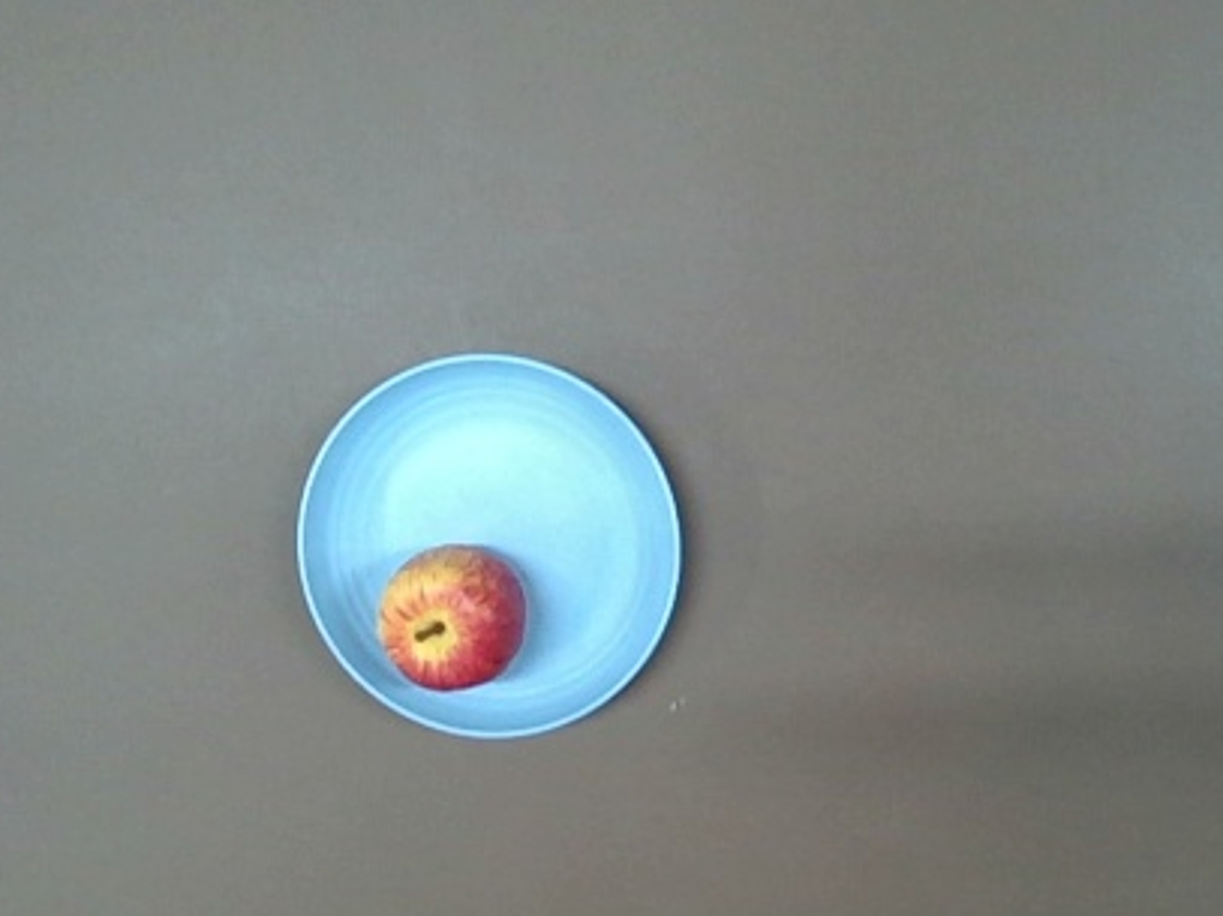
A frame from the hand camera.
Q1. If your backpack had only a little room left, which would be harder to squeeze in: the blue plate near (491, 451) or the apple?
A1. The blue plate

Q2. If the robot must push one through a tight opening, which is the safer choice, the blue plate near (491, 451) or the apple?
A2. The apple

